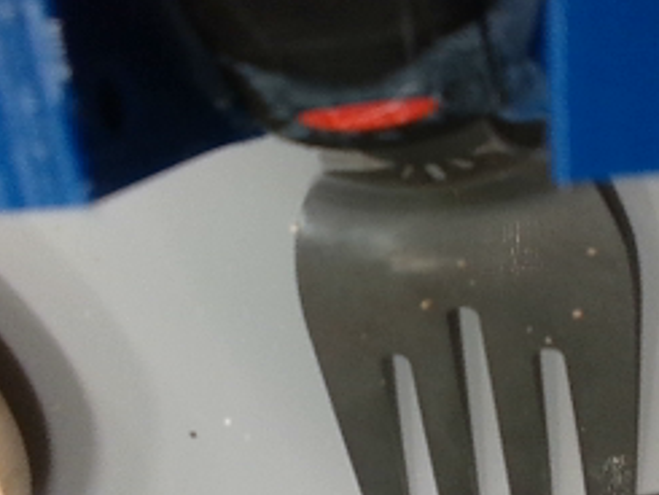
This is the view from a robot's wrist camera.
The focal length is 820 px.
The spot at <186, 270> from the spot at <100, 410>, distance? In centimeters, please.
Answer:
3.6 centimeters
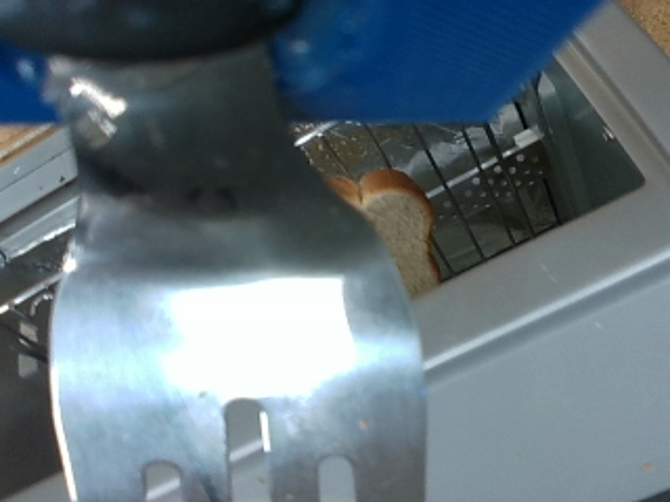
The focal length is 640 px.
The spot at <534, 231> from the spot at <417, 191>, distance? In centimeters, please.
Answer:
13.3 centimeters
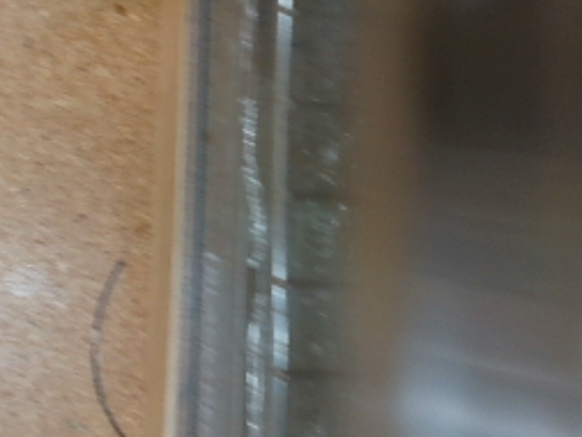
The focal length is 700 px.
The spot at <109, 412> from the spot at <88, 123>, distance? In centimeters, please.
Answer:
10.8 centimeters
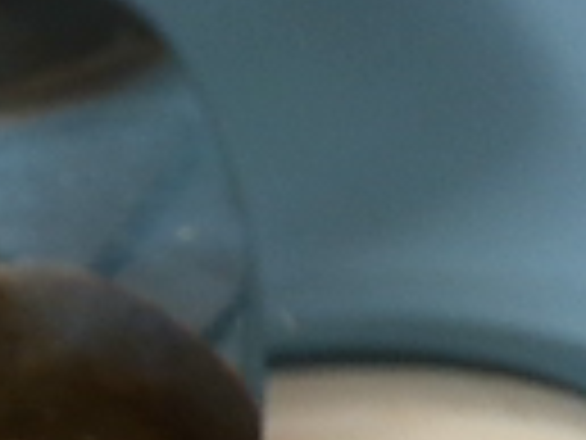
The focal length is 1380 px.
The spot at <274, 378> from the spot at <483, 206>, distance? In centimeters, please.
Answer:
3.7 centimeters
